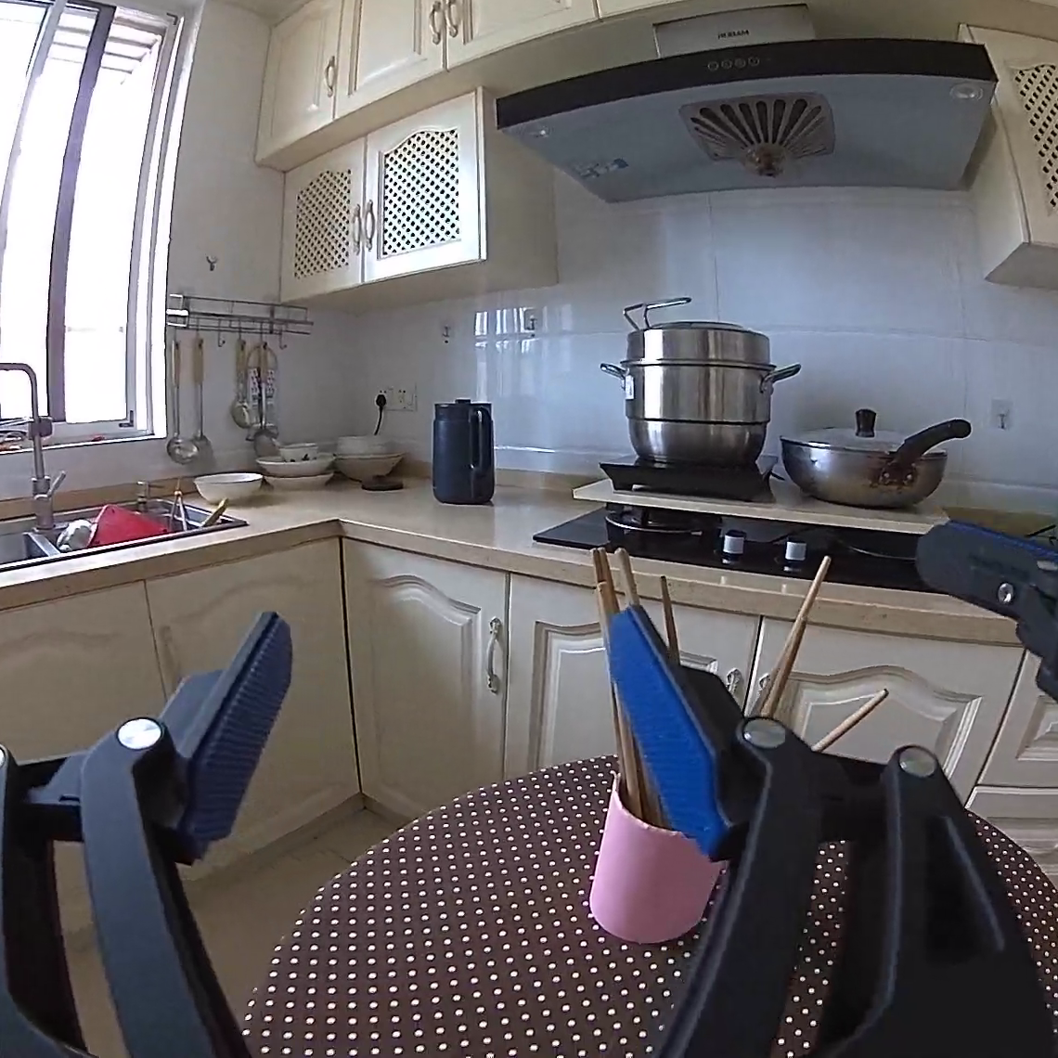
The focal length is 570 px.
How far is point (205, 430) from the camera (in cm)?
146.7
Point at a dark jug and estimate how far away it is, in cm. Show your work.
Position in the image: (463, 451)
Edges: (432, 451), (495, 451)
Size in pixels = 495 - 432 = 63 px
Real size ≈ 14.1 cm
Depth = focal length · real size / size in pixels = 570 · 14.1 / 63 = 127.6 cm
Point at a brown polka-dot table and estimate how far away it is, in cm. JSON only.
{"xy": [463, 920], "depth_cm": 28.9}
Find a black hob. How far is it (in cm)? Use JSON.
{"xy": [723, 544], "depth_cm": 80.2}
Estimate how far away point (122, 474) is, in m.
1.264
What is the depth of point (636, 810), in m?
0.279
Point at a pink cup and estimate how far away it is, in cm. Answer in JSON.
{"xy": [649, 883], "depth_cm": 24.9}
